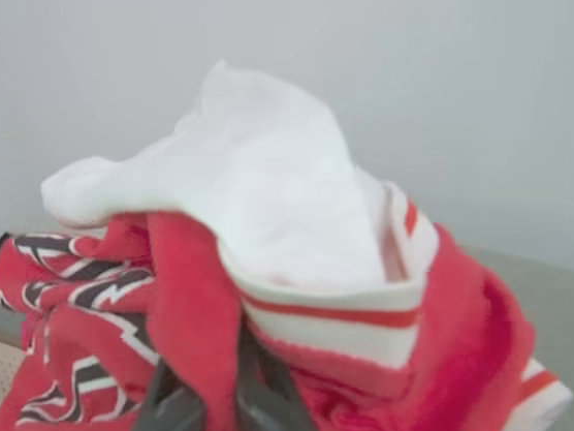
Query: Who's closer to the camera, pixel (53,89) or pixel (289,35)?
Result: pixel (289,35)
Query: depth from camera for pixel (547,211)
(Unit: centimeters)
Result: around 52.7 centimetres
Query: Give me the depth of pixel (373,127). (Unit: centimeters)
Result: around 50.8 centimetres
